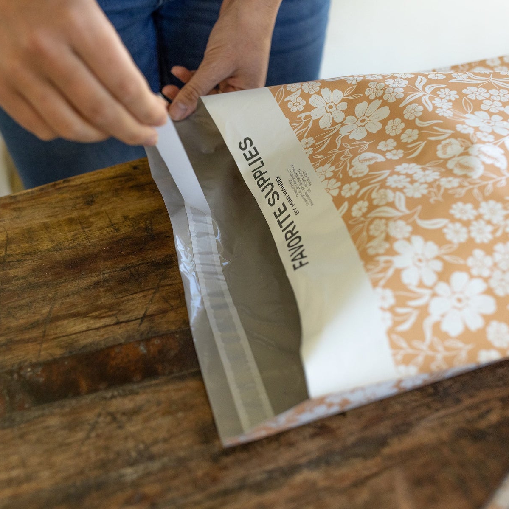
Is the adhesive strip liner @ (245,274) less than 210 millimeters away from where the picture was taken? nope
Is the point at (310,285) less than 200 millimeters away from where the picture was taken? nope
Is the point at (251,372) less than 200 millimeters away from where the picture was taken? nope
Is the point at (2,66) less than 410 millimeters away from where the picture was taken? yep
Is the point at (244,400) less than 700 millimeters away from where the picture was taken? yep
